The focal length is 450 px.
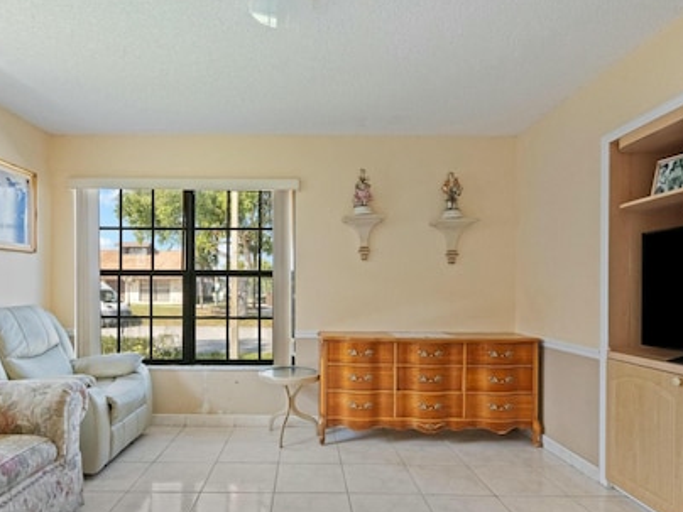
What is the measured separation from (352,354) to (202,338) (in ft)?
4.57

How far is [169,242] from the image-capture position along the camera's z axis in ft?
12.6

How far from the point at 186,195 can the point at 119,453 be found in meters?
2.13

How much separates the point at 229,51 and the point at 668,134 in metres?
2.26

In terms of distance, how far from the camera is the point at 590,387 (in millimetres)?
2820

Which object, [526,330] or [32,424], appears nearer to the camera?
[32,424]

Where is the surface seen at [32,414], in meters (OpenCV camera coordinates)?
(-1.47, 0.76, 1.98)

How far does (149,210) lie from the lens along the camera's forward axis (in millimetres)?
3839

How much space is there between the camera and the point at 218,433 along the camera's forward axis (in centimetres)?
341

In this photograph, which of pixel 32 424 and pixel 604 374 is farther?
pixel 604 374

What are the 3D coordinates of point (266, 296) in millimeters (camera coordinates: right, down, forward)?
(-666, 362, 3890)

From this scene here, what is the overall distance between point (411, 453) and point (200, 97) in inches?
111

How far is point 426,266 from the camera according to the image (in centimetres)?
386

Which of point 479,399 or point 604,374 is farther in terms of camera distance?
point 479,399

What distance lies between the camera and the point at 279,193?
3801mm

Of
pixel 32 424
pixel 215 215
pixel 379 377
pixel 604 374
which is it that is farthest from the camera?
pixel 215 215

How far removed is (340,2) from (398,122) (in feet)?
5.01

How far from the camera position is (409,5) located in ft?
7.18

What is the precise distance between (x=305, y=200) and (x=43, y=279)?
2227 mm

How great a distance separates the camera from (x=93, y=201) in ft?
12.0

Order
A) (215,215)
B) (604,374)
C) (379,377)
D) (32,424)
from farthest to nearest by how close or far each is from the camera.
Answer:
(215,215) → (379,377) → (604,374) → (32,424)

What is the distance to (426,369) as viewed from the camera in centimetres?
330

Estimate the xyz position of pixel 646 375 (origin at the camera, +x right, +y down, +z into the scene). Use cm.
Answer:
(149, 60, 234)
